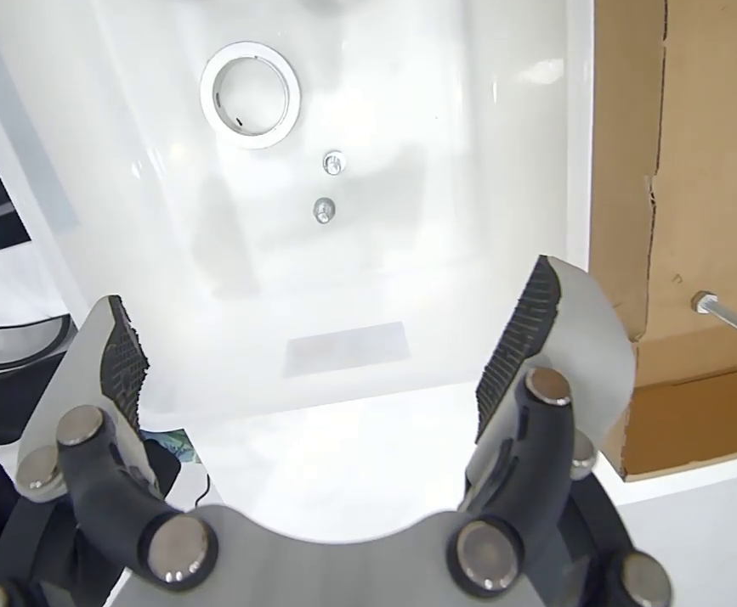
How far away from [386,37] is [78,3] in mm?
151

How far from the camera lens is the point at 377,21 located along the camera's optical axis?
0.188 m

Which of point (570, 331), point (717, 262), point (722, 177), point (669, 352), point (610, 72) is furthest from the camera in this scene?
point (669, 352)

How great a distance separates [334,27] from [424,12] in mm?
45

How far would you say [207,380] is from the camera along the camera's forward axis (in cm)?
29.1

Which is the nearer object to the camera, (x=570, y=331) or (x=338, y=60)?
(x=570, y=331)

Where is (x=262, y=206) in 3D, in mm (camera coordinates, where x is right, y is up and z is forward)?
(-64, 55, 230)

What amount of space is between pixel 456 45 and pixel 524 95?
1.79 inches

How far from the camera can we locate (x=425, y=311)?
0.889 feet

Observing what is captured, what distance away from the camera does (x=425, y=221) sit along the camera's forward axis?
0.241 meters

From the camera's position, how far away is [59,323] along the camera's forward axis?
0.984m

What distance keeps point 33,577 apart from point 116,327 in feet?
0.178

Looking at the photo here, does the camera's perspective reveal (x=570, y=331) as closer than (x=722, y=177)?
Yes

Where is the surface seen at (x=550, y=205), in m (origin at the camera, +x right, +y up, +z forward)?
(0.105, 0.057, 0.242)

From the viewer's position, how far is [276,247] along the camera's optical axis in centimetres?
24.3

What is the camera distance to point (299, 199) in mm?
229

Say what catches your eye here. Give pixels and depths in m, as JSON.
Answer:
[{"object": "small bolts", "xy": [325, 207], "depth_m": 0.229}]

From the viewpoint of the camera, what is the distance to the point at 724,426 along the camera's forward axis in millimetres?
270
